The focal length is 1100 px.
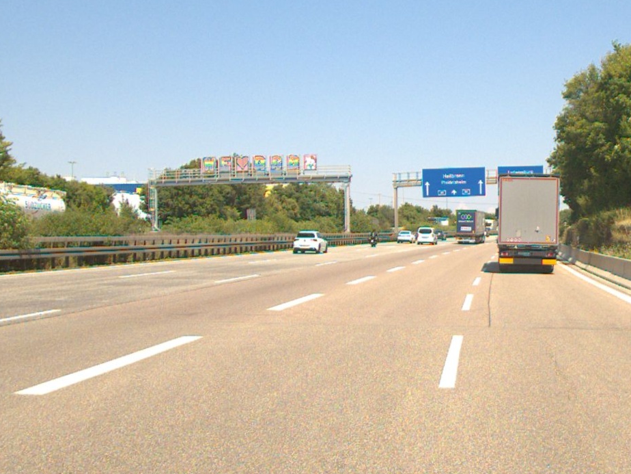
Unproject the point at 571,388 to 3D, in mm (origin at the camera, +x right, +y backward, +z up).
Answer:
(2666, -11323, -1519)

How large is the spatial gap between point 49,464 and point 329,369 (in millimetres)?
5792

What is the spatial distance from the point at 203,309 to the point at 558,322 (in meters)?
7.33

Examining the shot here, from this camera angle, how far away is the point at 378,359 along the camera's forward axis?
14030 millimetres

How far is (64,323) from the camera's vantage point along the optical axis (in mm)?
19161

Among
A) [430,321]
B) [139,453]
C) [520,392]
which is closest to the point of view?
[139,453]

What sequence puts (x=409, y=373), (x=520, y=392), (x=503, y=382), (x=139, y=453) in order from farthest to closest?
(x=409, y=373)
(x=503, y=382)
(x=520, y=392)
(x=139, y=453)

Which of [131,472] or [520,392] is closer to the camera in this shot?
[131,472]

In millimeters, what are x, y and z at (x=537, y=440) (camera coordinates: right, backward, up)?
(1713, -8428, -1506)

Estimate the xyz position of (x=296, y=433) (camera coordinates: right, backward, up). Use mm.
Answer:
(-147, -8809, -1475)

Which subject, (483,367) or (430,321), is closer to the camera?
(483,367)

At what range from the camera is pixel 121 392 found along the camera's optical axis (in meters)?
11.1

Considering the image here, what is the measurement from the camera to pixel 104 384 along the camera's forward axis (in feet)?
38.5

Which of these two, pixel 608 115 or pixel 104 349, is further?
pixel 608 115

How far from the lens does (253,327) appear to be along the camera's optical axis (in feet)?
61.0

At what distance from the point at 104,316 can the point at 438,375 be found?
33.2ft

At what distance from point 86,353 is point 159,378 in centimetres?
283

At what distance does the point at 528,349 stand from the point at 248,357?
3929 mm

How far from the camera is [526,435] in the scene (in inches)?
342

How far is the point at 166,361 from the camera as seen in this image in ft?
45.6

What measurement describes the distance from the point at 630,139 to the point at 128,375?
43.6 m

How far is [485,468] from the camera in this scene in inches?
293

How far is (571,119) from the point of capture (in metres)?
64.6
